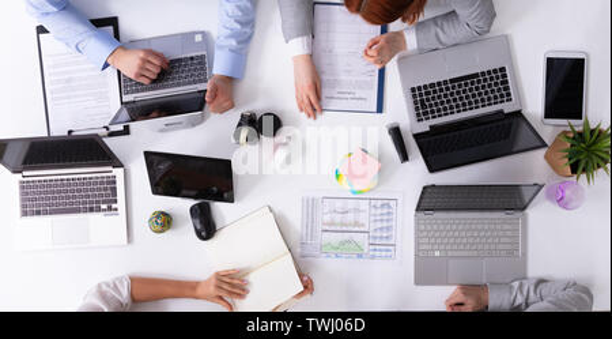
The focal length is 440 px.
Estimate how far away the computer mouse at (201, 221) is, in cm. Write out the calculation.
Edge pixels: (198, 201), (208, 240)
True size ≈ 12.5 cm
Apparent size = √((208 − 198)² + (240 − 201)²) = 40 px
Distance from the camera = focal length × true size ÷ apparent size = 440 × 12.5 ÷ 40 = 137.5 cm
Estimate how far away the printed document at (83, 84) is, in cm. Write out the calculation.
Edge pixels: (51, 34), (51, 136)
True size ≈ 32.6 cm
Apparent size = 136 − 34 = 102 px
Distance from the camera = focal length × true size ÷ apparent size = 440 × 32.6 ÷ 102 = 140.6 cm
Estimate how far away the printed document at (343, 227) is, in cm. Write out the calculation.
Edge pixels: (301, 225), (398, 229)
True size ≈ 31.0 cm
Apparent size = √((398 − 301)² + (229 − 225)²) = 97 px
Distance from the camera = focal length × true size ÷ apparent size = 440 × 31.0 ÷ 97 = 140.6 cm
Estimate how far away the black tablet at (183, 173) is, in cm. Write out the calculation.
Edge pixels: (146, 172), (233, 182)
True size ≈ 26.4 cm
Apparent size = √((233 − 146)² + (182 − 172)²) = 88 px
Distance from the camera = focal length × true size ÷ apparent size = 440 × 26.4 ÷ 88 = 132.0 cm
